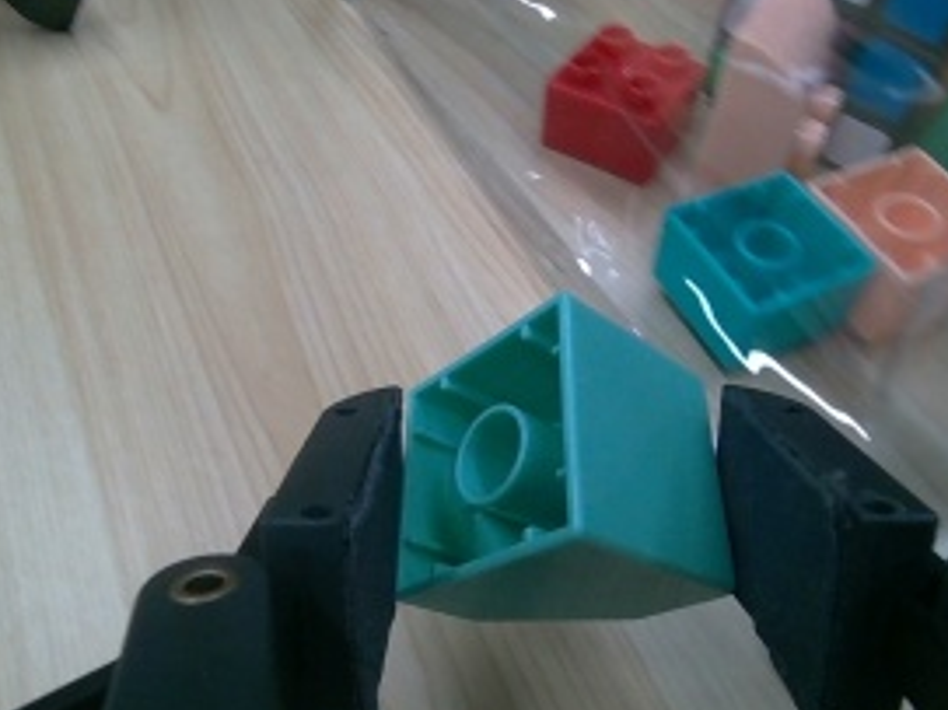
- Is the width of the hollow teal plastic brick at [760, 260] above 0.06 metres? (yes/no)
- No.
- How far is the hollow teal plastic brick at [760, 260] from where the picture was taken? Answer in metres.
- 0.155 metres.
